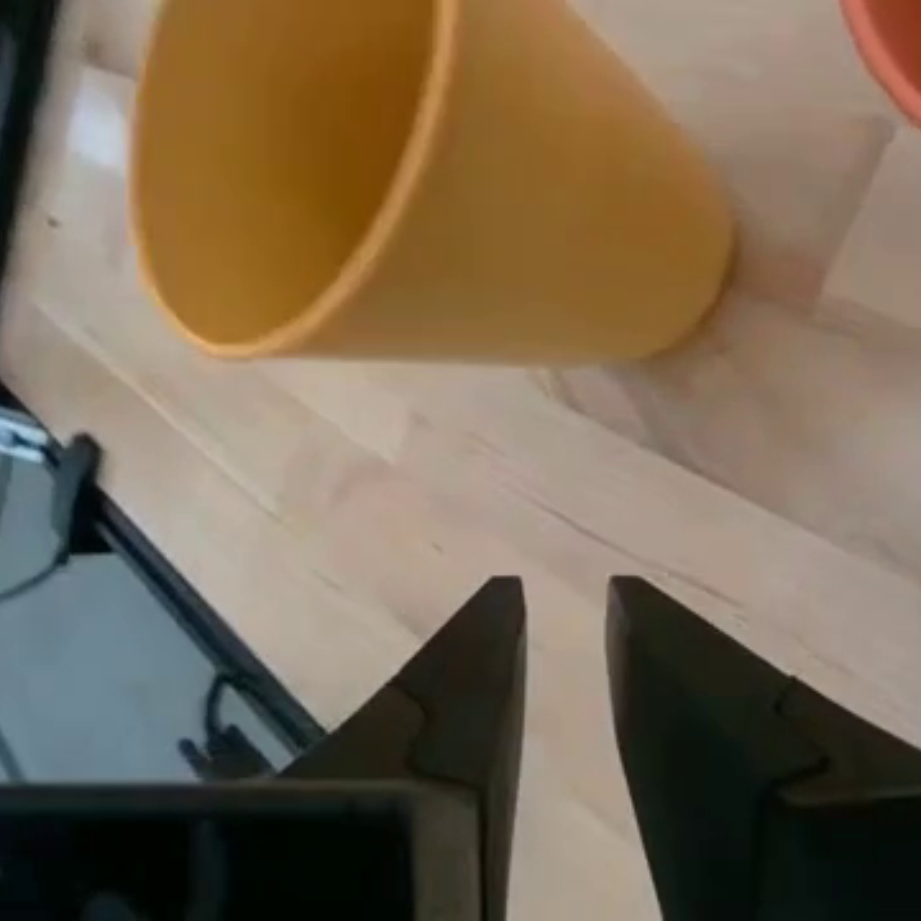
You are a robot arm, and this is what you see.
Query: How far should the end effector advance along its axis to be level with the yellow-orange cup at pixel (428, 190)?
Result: 2.4 cm
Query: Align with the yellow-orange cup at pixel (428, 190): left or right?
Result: Left
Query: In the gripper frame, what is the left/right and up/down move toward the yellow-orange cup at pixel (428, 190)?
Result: 1.9 cm left / 5.1 cm up
